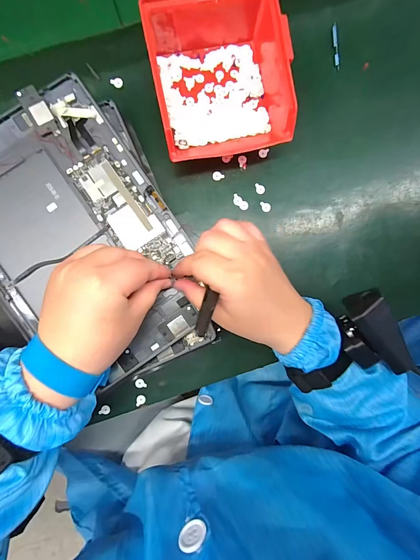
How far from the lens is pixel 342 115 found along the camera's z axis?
339mm

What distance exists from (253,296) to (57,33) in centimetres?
35.9

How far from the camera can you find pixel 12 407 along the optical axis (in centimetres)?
19.4

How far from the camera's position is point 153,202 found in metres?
0.280

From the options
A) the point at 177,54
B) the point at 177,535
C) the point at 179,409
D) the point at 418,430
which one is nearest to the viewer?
the point at 177,535

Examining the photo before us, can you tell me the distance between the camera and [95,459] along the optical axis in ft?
1.372

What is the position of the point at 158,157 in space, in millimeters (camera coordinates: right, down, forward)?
(-53, -128, 315)

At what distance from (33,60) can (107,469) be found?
1.606ft

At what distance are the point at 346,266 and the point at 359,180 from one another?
0.315 ft

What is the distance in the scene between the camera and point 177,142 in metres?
0.313

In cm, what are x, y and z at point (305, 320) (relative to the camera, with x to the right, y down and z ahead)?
(8.0, 3.4, 25.1)

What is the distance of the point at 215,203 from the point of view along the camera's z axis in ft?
1.076

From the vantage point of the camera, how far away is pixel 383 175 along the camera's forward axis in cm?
33.3

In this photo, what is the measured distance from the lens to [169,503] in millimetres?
228

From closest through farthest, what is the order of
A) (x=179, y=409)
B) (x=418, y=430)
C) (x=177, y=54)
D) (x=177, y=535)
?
(x=177, y=535), (x=418, y=430), (x=177, y=54), (x=179, y=409)

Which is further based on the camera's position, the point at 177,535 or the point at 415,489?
the point at 415,489

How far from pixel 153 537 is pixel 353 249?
1.034 feet

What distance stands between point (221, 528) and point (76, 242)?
25.5 cm

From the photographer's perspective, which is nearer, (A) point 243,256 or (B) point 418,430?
(A) point 243,256

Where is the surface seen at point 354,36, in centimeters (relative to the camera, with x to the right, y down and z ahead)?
(15.8, -26.6, 33.1)

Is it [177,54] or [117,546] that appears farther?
[177,54]

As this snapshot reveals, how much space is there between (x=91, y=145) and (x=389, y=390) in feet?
1.129

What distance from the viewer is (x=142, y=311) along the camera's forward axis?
0.242 metres
